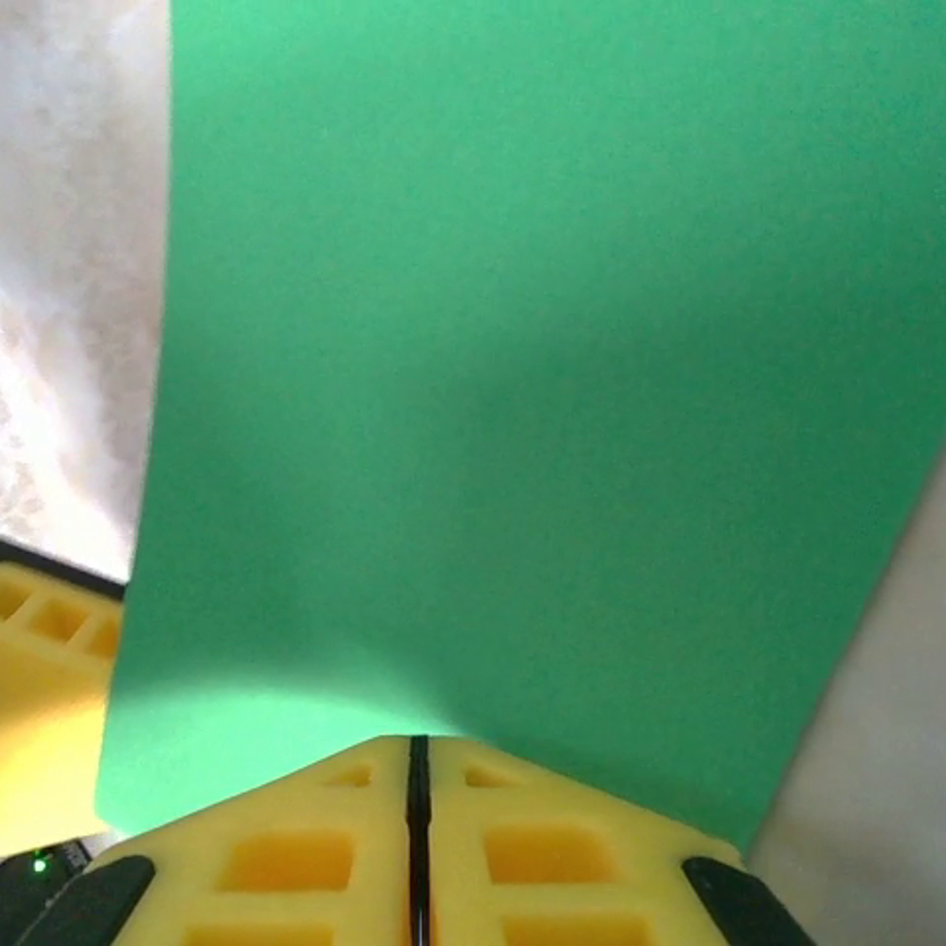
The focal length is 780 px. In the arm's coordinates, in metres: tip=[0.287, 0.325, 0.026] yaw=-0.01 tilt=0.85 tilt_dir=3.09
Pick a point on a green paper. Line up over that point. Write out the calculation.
Green paper: pixel (582, 324)
Going straight down, the gripper lands at: (467, 744)
Gap right in the image ≈ 0.008 m
Gap up in the image ≈ 0.054 m
Image right, in the arm's axes = (cos(yaw), sin(yaw)) = (cos(-0.01), sin(-0.01)) = (1.000, -0.010)
Image up, in the arm's axes = (-sin(yaw), cos(yaw)) = (0.010, 1.000)
Move = gap right × image right + gap up × image up = 0.008 × (1.000, -0.010) + 0.054 × (0.010, 1.000) = (0.009, 0.054) m
New position = tip + move = (0.287, 0.325) + (0.009, 0.054) = (0.296, 0.379) m
Length of the move = √(0.009² + 0.054²) = 0.055 m
Lined up before the move (within 0.02 m)? 0.055 ≥ 0.02, so no
